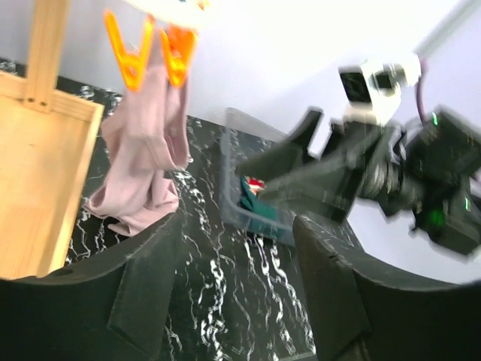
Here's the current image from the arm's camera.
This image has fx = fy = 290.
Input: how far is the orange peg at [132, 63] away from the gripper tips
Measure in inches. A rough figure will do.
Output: 6 in
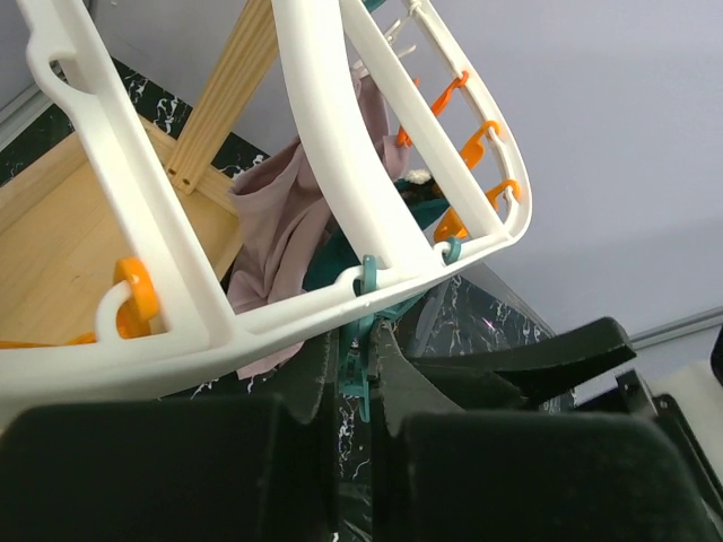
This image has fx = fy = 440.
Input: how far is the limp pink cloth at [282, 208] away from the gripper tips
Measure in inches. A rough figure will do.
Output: 14 in
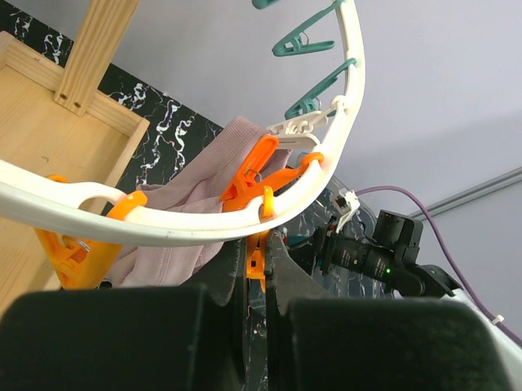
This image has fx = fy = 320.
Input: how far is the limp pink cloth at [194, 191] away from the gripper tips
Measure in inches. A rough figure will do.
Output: 6 in
